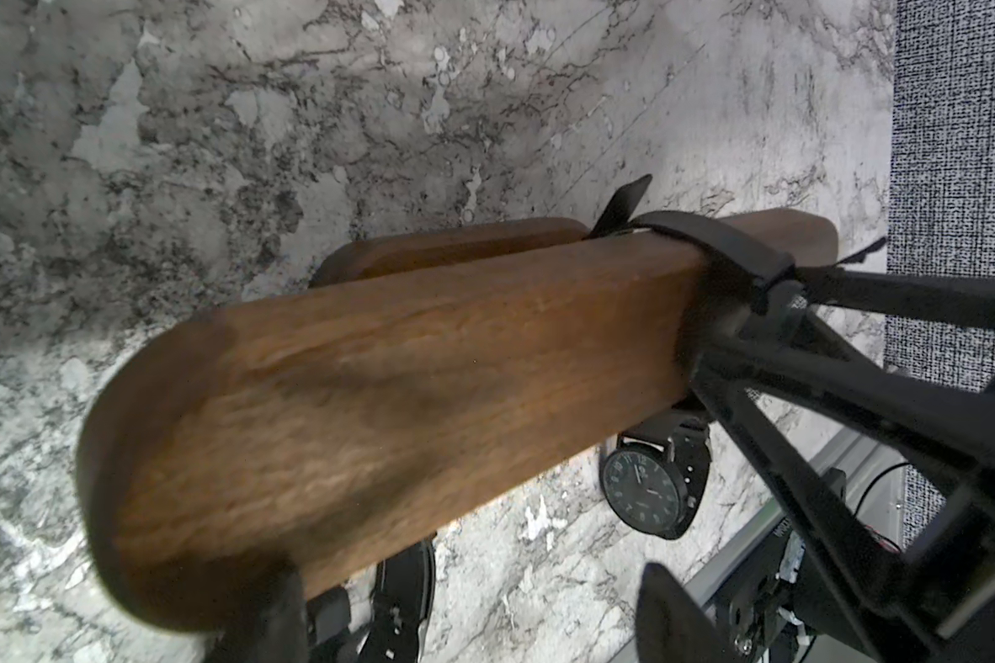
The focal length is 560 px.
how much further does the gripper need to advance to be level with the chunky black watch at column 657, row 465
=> 13 cm
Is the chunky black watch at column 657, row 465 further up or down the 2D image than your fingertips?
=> up
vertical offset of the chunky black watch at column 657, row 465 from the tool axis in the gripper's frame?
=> down by 10 cm
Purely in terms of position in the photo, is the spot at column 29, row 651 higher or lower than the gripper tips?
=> lower
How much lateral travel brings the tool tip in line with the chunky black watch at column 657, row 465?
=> right by 9 cm
